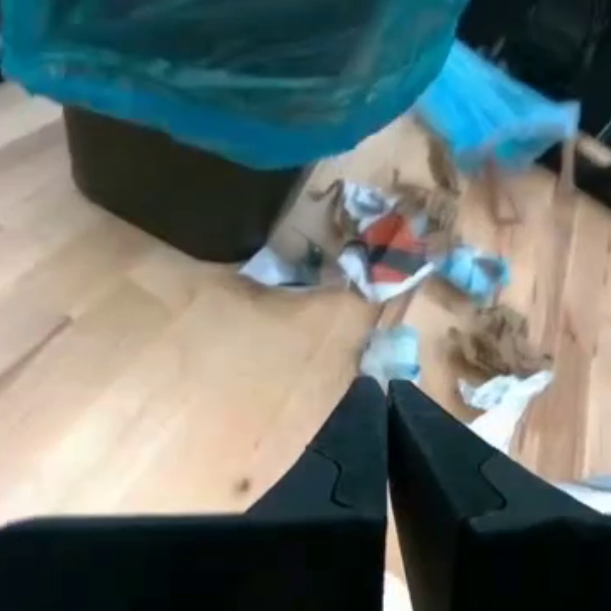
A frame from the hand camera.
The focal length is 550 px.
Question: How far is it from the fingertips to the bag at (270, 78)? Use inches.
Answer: approximately 5.9 inches

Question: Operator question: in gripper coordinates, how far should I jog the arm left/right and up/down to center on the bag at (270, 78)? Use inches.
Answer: 1.4 inches left / 2.7 inches up

